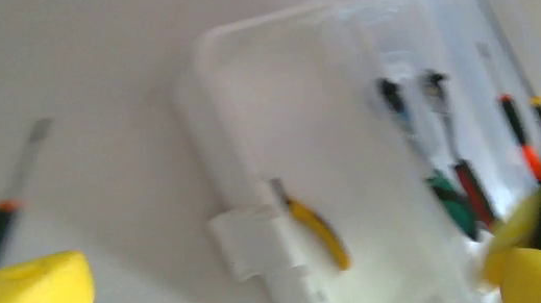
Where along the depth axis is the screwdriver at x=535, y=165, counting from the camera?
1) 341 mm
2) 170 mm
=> 1
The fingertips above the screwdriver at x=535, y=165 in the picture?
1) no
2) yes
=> 1
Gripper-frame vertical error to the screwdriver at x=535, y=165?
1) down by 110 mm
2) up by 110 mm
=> 1
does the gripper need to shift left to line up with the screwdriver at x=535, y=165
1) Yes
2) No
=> 2
